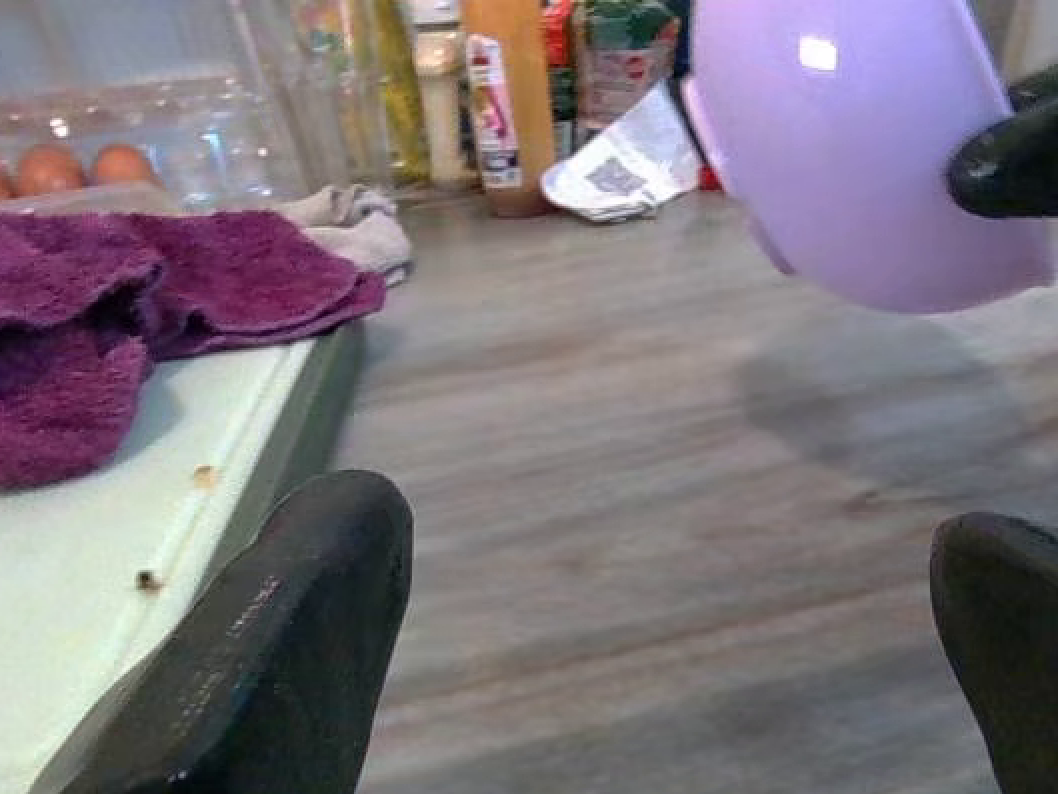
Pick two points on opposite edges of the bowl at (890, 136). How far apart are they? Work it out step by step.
Physical span ≈ 6.8 cm
Edges: (727, 186), (1007, 102)
Span in the image = √((1007 − 727)² + (186 − 102)²) = 292 px
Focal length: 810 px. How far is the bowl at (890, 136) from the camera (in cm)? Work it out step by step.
Depth = focal length × physical span / span in the image = 810 × 6.8 / 292 = 18.9 cm
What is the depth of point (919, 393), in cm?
30.1
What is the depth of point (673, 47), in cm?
59.2
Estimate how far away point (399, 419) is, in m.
0.314
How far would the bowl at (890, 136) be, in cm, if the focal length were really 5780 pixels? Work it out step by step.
Depth = focal length × physical span / span in the image = 5780 × 6.8 / 292 = 134.6 cm
